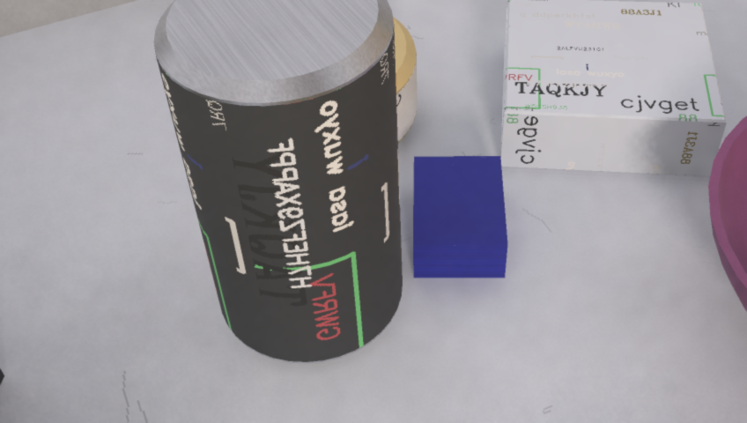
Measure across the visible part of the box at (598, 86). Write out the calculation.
True span: about 8.4 cm
Edge pixels: (503, 83), (718, 90)
Span in the image = sqrt((718 - 503)^2 + (90 - 83)^2) = 215 px
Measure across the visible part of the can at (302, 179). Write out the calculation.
True span: about 6.3 cm
Edge pixels: (189, 183), (398, 176)
Span in the image = sqrt((398 - 189)^2 + (183 - 176)^2) = 209 px
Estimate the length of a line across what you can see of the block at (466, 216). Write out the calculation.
True span: about 3.3 cm
Edge pixels: (413, 216), (505, 216)
Span in the image = 505 - 413 = 92 px
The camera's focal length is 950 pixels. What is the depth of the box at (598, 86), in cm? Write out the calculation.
Depth = focal length * true span / span in the image = 950 * 8.4 / 215 = 37.1 cm
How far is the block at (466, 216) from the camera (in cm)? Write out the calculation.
Depth = focal length * true span / span in the image = 950 * 3.3 / 92 = 34.1 cm
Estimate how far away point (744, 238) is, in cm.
32.9
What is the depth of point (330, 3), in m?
0.26
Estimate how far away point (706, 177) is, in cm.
38.0
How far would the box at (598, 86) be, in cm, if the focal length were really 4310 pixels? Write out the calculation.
Depth = focal length * true span / span in the image = 4310 * 8.4 / 215 = 168.4 cm
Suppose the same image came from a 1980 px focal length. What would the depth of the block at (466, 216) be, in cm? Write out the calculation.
Depth = focal length * true span / span in the image = 1980 * 3.3 / 92 = 71.0 cm
